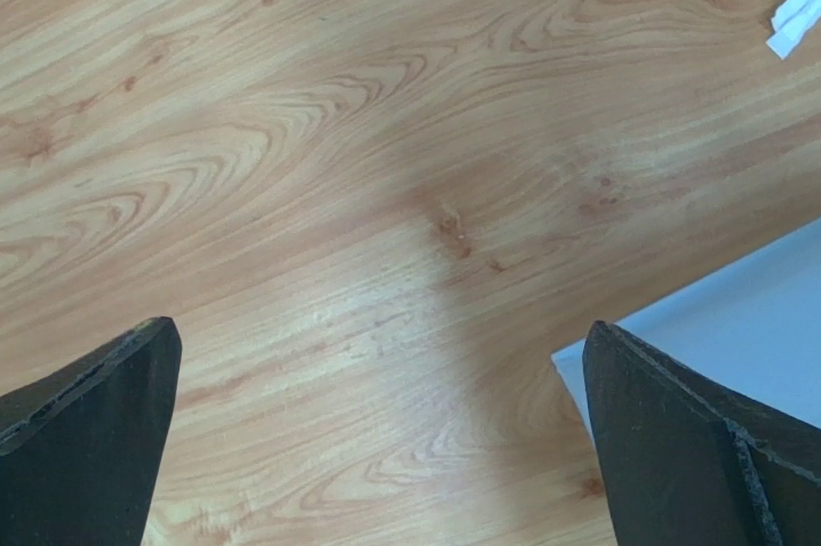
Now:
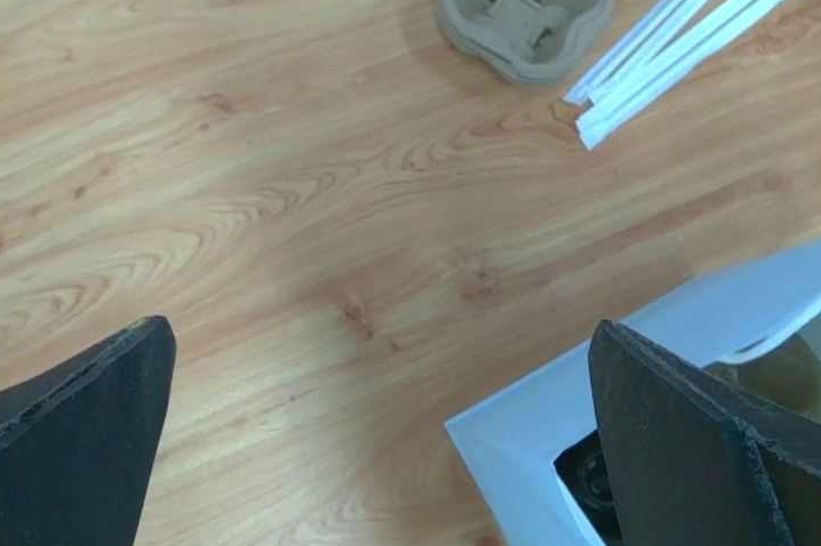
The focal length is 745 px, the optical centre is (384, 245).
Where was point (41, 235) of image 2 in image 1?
[92, 135]
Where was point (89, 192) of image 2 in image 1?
[140, 84]
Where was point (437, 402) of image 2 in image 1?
[544, 331]
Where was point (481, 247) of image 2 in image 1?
[606, 148]
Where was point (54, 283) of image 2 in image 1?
[110, 191]
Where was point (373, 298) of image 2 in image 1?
[472, 209]
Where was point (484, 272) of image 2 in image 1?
[607, 179]
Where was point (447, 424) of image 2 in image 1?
[554, 357]
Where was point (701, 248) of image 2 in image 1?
out of view
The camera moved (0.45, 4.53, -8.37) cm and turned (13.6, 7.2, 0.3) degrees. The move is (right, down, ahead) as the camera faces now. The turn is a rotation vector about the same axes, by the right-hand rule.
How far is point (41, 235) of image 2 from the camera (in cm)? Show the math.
In image 1: (92, 135)
Lens distortion: small
Corrected for the turn = (92, 135) rotated by (-13.6, -7.2, -0.3) degrees = (-20, 314)
Parallax in y = 314 - 235 = 79 px
Pixels from centre = 314 - 245 = 69 px
Depth = (focal length * move down - pixels from centre * move ahead) / parallax = (745 * 4.53 - 69 * (-8.37)) / 79 = (3374.85 - (-577.53)) / 79 = 3952.38 / 79 = 50.0 cm
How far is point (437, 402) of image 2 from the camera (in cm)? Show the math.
In image 1: (544, 331)
Lens distortion: small
Corrected for the turn = (544, 331) rotated by (-13.6, -7.2, -0.3) degrees = (455, 515)
Parallax in y = 515 - 402 = 113 px
Pixels from centre = 515 - 245 = 270 px
Depth = (focal length * move down - pixels from centre * move ahead) / parallax = (745 * 4.53 - 270 * (-8.37)) / 113 = (3374.85 - (-2259.9)) / 113 = 5634.75 / 113 = 49.9 cm
